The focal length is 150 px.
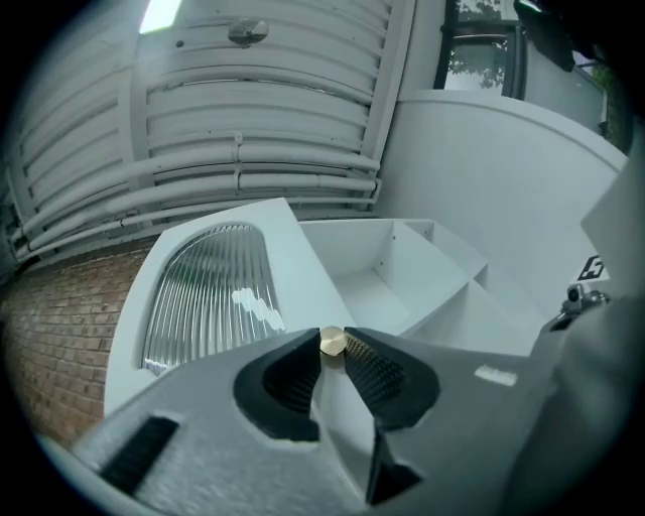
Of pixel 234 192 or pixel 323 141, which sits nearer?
pixel 234 192

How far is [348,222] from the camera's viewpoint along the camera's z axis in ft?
1.453

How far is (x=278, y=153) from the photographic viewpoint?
2.358 ft

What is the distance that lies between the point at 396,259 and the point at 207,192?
1012 mm

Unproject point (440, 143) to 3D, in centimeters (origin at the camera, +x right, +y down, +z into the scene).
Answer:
(78.5, -76.0, 73.4)

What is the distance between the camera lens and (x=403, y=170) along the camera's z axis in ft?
3.472

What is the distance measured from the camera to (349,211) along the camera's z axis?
4.342 feet

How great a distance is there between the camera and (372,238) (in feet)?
1.739

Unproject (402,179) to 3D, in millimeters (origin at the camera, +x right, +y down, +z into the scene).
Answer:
(639, -625, 1090)

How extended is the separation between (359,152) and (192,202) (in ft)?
4.623

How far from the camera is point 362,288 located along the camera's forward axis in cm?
56.2

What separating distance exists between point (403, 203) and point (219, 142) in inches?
58.53

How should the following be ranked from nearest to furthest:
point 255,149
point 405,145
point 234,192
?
point 255,149 < point 234,192 < point 405,145

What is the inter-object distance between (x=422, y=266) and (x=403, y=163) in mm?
1027

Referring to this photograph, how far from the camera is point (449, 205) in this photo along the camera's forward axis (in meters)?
0.806

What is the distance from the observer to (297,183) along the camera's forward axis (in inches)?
34.01

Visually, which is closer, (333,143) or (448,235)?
(448,235)

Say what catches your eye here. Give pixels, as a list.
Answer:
- white cabinet door (298, 267)
